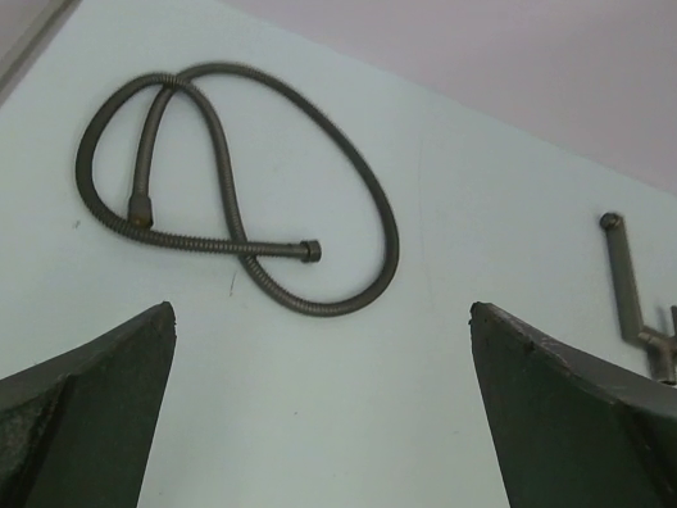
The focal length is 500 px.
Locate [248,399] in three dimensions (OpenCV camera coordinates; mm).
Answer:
(-72, 116, 396)

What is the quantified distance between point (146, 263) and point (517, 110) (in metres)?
0.549

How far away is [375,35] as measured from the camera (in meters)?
0.648

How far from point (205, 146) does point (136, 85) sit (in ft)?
0.304

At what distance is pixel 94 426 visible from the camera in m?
0.097

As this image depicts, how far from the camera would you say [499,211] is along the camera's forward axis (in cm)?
62.8

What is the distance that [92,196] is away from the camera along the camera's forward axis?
419 mm

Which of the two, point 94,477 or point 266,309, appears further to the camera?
point 266,309

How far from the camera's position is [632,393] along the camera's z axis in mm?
81

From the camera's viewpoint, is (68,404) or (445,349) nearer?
(68,404)

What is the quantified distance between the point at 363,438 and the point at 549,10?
0.525 m

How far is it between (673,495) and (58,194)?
1.517 feet

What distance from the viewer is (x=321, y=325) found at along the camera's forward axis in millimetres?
454

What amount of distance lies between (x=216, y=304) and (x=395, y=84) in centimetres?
41.4

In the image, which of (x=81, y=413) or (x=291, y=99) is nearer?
(x=81, y=413)

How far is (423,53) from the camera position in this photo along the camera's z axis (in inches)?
25.95

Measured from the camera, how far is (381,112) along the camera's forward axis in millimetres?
639

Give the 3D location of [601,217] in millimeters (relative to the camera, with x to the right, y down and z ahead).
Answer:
(365, -51, 699)

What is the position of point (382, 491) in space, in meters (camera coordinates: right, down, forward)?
(0.035, 0.191, 0.400)

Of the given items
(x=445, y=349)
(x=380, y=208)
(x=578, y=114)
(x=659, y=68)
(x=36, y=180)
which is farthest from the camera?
(x=578, y=114)

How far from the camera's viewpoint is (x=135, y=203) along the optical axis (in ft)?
1.396

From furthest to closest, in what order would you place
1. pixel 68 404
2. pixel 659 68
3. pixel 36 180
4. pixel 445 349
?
pixel 659 68 → pixel 445 349 → pixel 36 180 → pixel 68 404

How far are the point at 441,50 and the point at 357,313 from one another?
1.262 feet
